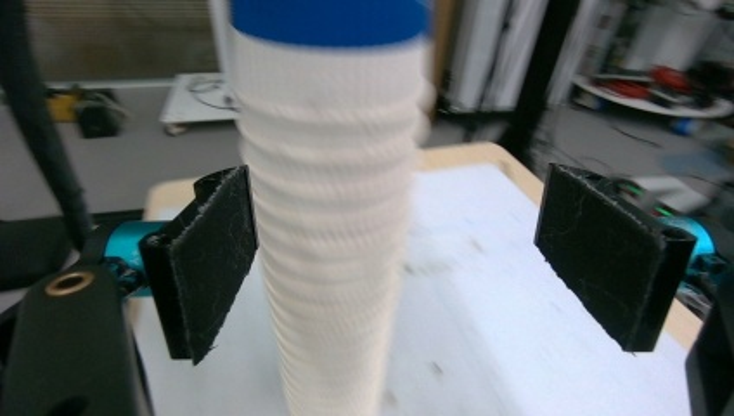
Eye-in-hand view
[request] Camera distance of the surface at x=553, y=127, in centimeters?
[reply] around 240.8 cm
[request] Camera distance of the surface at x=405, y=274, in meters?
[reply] around 0.423 m
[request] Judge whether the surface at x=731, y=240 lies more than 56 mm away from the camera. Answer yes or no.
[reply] yes
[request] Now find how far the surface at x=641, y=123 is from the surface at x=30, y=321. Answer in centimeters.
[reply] around 319.6 cm
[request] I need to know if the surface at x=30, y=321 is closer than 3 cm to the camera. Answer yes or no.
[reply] no
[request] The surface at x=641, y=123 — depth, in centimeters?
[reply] around 254.2 cm
